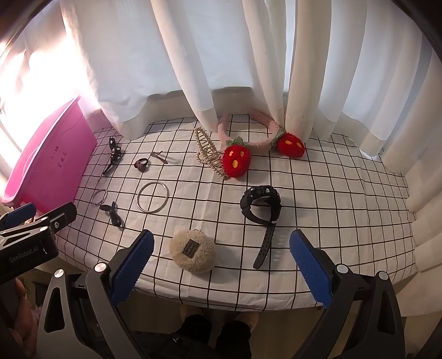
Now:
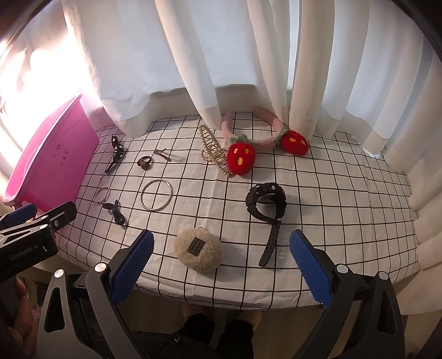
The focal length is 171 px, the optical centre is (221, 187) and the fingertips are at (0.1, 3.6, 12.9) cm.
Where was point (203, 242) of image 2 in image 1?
[197, 244]
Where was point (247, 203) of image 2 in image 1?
[242, 205]
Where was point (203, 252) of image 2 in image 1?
[198, 254]
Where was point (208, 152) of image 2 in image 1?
[204, 155]
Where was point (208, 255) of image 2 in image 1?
[202, 257]
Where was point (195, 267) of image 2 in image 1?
[190, 268]
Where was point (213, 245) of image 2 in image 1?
[207, 247]
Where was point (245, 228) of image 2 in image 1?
[240, 230]
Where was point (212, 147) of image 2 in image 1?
[208, 150]
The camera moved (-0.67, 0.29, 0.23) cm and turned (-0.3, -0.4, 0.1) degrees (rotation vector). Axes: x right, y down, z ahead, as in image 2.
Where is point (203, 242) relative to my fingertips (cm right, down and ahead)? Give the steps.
In image 1: (197, 244)
Lens distortion: small
With the camera's turn undone = (197, 244) rotated by (0.3, 0.4, -0.1) degrees = (198, 243)
Parallax in x = 198 - 203 = -5 px, too small to triangulate
Estimated depth ≈ 23.5 cm
Right of the camera ≈ -2.7 cm
Down from the camera ≈ 7.9 cm
Offset = (right, down, depth) - fingertips = (-2.7, 7.9, 23.5) - (0.1, 3.6, 12.9) = (-2.8, 4.3, 10.6) cm
Would the fingertips close on that exact spot? no
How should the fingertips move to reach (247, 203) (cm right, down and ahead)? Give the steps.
In image 1: (242, 205)
Lens distortion: small
With the camera's turn undone = (242, 205) rotated by (0.3, 0.4, -0.1) degrees = (243, 204)
Parallax in x = 243 - 247 = -4 px, too small to triangulate
Estimated depth ≈ 27.3 cm
Right of the camera = (x - centre x) * depth / focal length = (247 - 221) * 27.3 / 171 = 4.2 cm
Down from the camera = (y - centre y) * depth / focal length = (203 - 187) * 27.3 / 171 = 2.6 cm
Offset = (right, down, depth) - fingertips = (4.2, 2.6, 27.3) - (0.1, 3.6, 12.9) = (4.1, -1.0, 14.4) cm
Would the fingertips close on that exact spot? no
